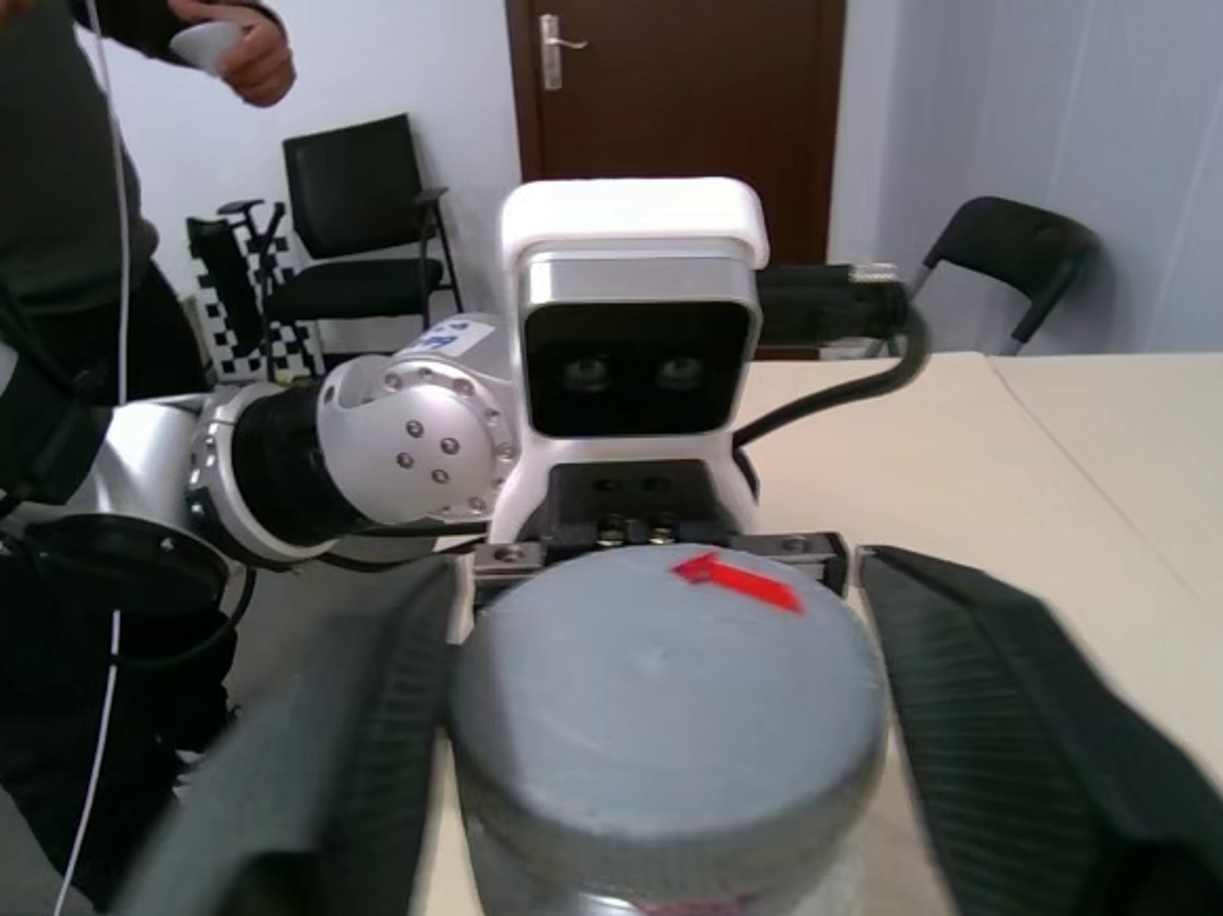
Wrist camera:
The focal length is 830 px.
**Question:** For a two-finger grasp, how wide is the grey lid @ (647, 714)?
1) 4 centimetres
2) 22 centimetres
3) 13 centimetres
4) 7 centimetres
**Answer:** 1

